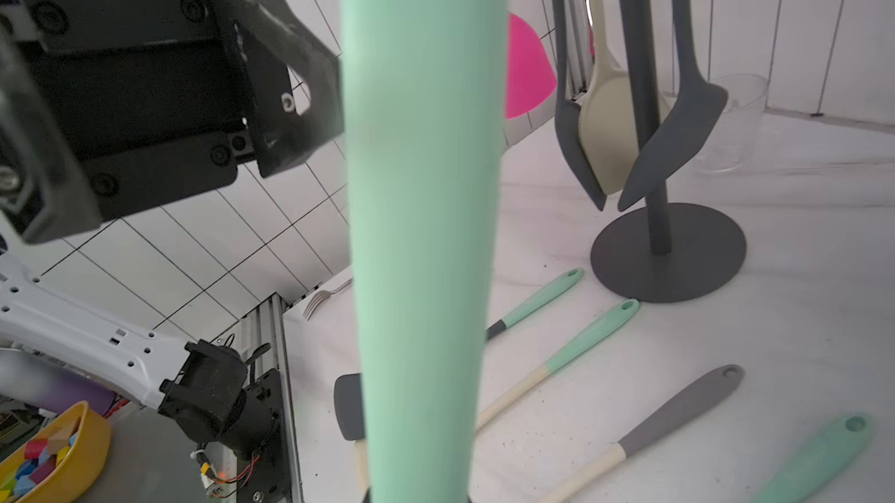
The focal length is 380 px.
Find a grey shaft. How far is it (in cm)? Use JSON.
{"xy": [718, 383], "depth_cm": 30.8}
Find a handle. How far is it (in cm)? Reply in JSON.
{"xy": [620, 312], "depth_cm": 38.7}
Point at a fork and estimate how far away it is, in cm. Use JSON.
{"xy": [321, 294], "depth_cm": 67.3}
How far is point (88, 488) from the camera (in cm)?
62.5
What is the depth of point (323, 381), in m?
0.54
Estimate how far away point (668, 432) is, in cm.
30.2
